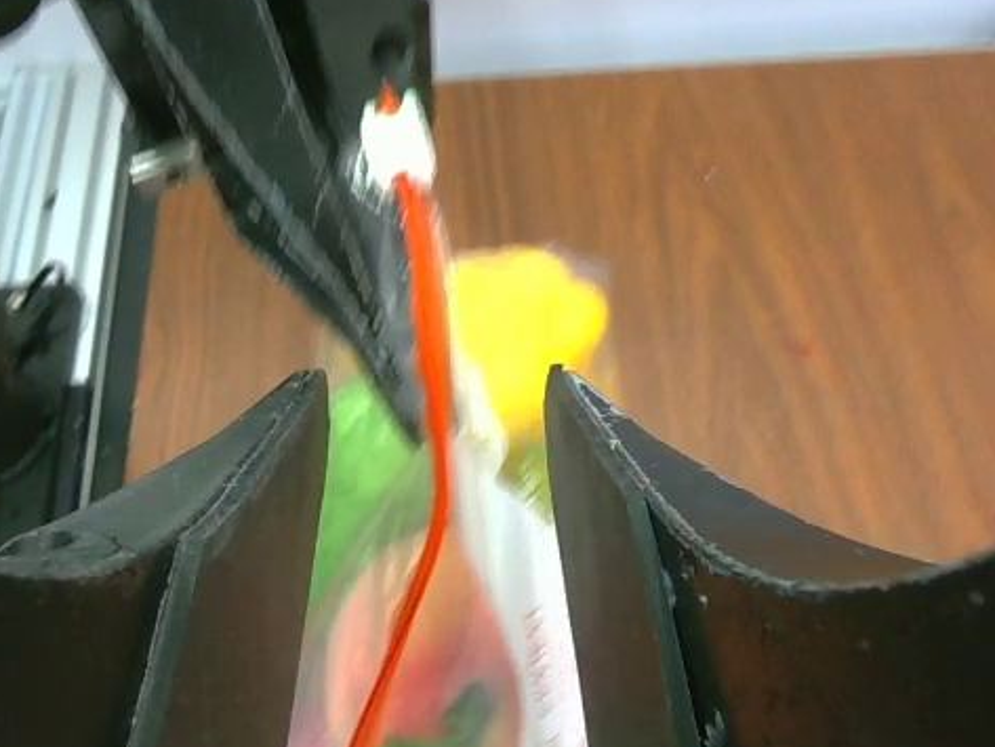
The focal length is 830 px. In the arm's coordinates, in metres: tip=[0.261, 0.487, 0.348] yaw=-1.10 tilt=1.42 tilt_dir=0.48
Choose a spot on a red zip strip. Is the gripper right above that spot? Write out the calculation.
Red zip strip: pixel (425, 295)
Spot straight below the gripper: (436, 434)
Offset right in the picture ≈ -0.002 m
Offset up in the picture ≈ 0.021 m
Picture right, in the arm's axes = (cos(yaw), sin(yaw)) = (cos(-1.10), sin(-1.10)) = (0.454, -0.891)
Picture up, in the arm's axes = (-sin(yaw), cos(yaw)) = (0.891, 0.454)
Move = offset right * picture right + offset up * picture up = -0.002 * (0.454, -0.891) + 0.021 * (0.891, 0.454) = (0.018, 0.011) m
Target = tip + move = (0.261, 0.487) + (0.018, 0.011) = (0.279, 0.498) m
Distance to move = sqrt(0.018^2 + 0.011^2) = 0.021 m
Lined up (within 0.02 m)? 0.021 >= 0.02, so no
